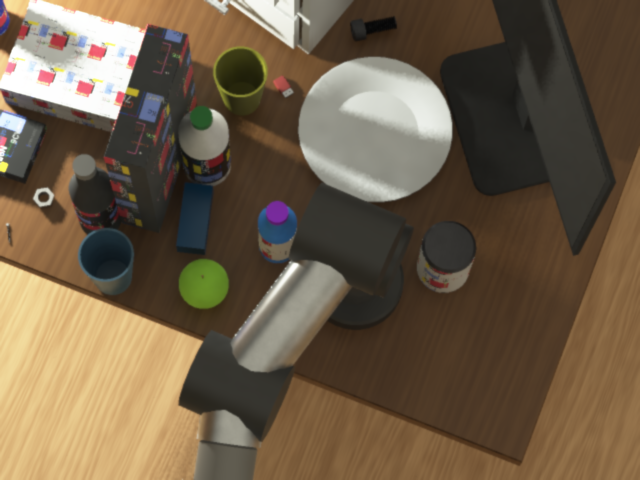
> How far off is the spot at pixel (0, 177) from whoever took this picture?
273 centimeters.
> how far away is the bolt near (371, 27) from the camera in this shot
278 centimeters.
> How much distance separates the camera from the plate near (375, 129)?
276 centimeters.
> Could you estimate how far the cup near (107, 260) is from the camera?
269 centimeters.
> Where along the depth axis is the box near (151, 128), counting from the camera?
245 centimeters.
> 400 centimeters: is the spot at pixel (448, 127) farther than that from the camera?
No.
